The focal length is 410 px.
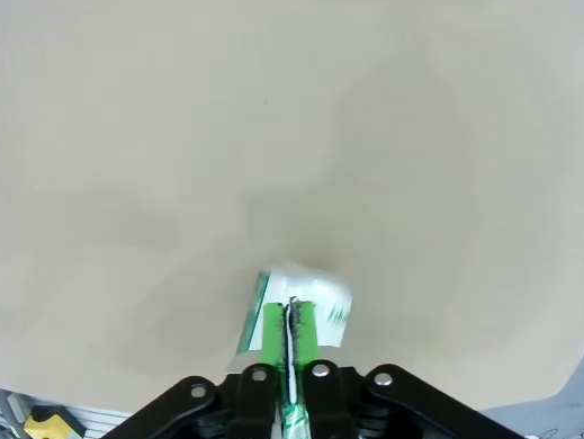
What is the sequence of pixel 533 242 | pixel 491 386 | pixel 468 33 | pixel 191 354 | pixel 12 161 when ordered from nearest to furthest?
pixel 468 33
pixel 12 161
pixel 533 242
pixel 191 354
pixel 491 386

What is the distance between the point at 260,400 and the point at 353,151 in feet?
0.435

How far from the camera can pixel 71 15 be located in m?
0.164

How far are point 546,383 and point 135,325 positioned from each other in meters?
0.353

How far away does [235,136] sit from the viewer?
0.197 meters

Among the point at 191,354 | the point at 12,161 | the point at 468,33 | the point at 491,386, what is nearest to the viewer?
the point at 468,33

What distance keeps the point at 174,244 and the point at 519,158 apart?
7.95 inches

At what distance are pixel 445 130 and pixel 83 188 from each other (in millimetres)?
199

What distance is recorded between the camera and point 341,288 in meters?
0.234

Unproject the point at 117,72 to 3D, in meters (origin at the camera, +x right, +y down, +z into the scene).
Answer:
(-0.087, -0.073, 0.180)

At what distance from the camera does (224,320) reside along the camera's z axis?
25.6 cm

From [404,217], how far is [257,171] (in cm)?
8.4

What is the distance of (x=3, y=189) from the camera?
210 mm

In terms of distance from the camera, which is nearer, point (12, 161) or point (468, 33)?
point (468, 33)

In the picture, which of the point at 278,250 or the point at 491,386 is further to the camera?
the point at 491,386

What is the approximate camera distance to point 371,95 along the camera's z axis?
0.609ft

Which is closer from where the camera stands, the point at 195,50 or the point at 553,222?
the point at 195,50

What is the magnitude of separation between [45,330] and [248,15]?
0.883 ft

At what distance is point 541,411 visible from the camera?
5.883ft

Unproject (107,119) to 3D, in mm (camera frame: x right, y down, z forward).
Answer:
(-96, -52, 191)

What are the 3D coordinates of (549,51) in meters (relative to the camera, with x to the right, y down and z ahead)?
(0.134, -0.088, 0.169)

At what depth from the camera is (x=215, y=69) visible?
180 mm

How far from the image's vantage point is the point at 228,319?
25.6 centimetres
